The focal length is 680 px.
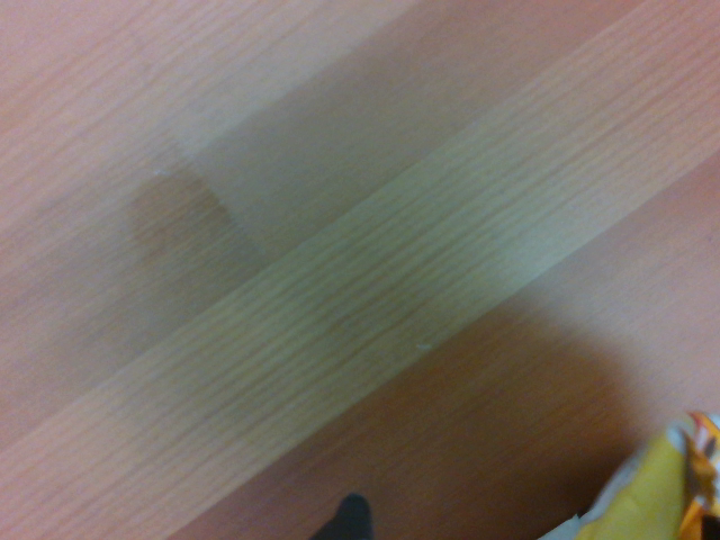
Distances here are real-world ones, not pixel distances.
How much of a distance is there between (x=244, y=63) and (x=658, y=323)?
140 mm

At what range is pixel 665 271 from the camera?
202mm

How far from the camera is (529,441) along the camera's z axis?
0.668ft

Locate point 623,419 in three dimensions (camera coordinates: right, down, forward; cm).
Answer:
(7.8, 4.7, 20.6)

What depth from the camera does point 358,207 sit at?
19.0cm

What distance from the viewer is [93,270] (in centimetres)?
18.4

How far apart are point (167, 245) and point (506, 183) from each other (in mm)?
96

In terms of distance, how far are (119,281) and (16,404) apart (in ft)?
0.142

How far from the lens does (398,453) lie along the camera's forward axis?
20.0cm

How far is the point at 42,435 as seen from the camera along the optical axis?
18.7 centimetres

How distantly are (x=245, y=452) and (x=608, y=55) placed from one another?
152mm

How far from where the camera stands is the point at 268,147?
0.610 ft

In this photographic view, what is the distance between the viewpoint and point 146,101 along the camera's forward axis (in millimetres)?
181

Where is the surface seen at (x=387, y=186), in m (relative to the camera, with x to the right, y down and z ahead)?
(0.007, -0.022, 0.191)

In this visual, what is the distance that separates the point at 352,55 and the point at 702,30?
0.329 feet

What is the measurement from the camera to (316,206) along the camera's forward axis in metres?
0.189

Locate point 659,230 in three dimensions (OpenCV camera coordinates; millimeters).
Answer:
(87, -10, 200)

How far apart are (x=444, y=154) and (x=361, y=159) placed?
0.024 metres
